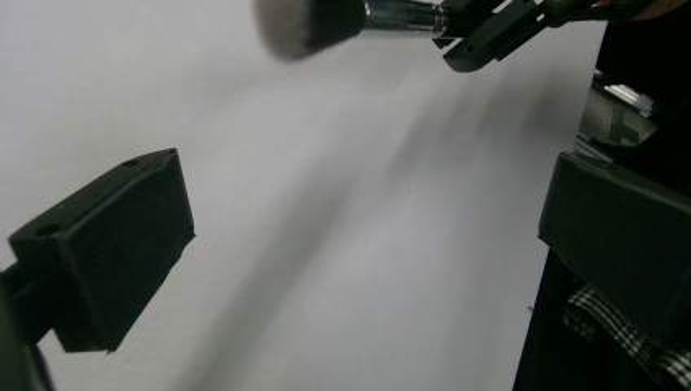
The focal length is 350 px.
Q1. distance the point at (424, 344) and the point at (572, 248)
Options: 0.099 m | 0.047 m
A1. 0.099 m

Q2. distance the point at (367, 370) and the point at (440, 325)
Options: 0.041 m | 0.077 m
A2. 0.041 m

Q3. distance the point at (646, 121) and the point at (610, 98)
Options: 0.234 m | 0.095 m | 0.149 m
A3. 0.149 m

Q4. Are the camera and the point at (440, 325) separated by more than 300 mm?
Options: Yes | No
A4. No

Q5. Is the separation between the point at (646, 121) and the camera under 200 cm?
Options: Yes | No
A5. Yes

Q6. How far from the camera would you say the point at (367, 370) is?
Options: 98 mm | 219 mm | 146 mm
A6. 146 mm

